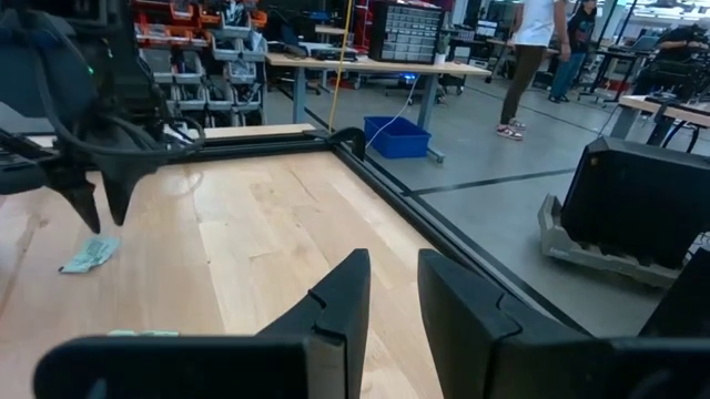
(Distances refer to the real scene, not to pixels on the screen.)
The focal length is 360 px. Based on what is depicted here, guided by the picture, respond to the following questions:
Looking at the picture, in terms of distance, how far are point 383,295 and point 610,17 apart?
5913 millimetres

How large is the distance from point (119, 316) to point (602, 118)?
583.7 cm

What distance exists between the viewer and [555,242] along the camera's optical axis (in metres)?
1.984

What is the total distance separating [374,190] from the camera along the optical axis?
65.0cm

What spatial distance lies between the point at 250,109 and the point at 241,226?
188.2cm

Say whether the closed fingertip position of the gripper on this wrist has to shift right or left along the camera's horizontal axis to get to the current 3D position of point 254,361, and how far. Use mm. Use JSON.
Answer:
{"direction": "left", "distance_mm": 21}

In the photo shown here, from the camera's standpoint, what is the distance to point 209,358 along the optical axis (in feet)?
0.114

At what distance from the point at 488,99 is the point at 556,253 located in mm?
3844

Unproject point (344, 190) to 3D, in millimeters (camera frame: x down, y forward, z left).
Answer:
(-21, 643, 21)

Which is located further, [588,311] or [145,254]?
[588,311]

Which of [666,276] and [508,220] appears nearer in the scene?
[666,276]

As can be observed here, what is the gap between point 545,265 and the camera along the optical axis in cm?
198.0

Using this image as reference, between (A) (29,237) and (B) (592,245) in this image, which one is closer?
(A) (29,237)

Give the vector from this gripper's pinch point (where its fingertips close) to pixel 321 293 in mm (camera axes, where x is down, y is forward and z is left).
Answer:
(1, -34, 18)

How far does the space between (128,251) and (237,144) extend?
34.1 cm

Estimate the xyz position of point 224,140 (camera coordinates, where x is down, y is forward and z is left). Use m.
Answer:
(-0.126, 0.734, 0.270)

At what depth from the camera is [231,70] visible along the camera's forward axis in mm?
2047

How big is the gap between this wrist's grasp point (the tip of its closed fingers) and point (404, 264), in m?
0.379

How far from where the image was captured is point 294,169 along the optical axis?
27.23 inches

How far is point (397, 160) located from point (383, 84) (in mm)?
2325

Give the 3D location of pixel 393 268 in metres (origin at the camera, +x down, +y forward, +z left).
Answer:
(0.088, 0.469, -0.048)

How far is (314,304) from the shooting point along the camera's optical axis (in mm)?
70

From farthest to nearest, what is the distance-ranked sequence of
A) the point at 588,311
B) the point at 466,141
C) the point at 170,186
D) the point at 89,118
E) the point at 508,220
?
1. the point at 466,141
2. the point at 508,220
3. the point at 588,311
4. the point at 170,186
5. the point at 89,118

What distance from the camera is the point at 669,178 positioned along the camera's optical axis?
1.767 metres

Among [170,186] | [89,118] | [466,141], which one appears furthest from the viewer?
[466,141]

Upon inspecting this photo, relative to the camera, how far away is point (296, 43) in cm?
230.6

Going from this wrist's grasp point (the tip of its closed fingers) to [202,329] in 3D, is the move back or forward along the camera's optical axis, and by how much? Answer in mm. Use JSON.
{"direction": "forward", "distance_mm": 244}
